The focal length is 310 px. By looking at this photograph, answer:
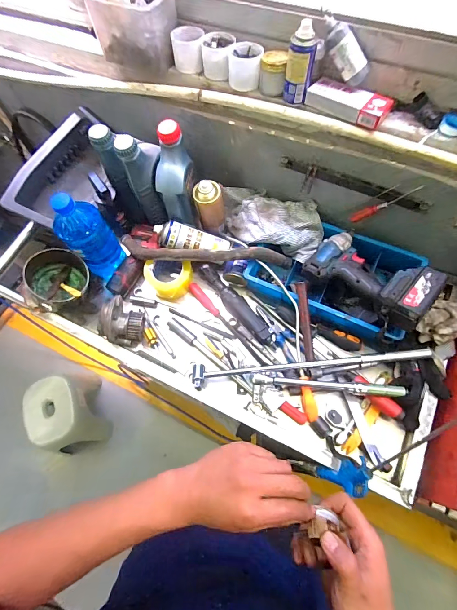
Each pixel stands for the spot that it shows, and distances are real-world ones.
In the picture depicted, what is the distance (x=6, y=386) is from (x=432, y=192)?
207.5 cm

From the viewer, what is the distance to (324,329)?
0.709 m

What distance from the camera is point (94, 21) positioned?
584 millimetres

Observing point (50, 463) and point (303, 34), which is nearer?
point (303, 34)

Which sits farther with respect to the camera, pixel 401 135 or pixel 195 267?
pixel 195 267

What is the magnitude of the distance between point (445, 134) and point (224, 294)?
504mm

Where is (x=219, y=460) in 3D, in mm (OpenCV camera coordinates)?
(-10, 174, 349)

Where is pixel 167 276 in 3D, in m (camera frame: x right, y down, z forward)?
(-0.157, -0.075, 0.808)

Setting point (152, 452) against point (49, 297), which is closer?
point (49, 297)

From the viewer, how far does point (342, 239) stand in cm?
66.9

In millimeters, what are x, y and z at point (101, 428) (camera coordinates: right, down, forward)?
(-586, 567, 1437)

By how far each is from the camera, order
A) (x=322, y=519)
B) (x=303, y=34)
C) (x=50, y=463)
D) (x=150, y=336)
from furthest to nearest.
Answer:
(x=50, y=463) → (x=150, y=336) → (x=303, y=34) → (x=322, y=519)

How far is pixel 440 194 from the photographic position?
1.842 feet

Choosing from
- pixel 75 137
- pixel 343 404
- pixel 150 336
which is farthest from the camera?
pixel 75 137

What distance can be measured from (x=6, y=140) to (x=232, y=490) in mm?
1255

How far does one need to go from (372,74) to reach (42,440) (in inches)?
59.21

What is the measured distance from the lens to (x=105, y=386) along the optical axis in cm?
153.5

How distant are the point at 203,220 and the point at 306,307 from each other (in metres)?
0.323

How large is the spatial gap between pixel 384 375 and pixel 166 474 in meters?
0.504

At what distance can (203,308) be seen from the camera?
2.519ft

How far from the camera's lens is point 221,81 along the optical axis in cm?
60.5

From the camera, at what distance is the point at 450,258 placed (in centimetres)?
65.2

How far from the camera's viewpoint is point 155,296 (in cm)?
78.4
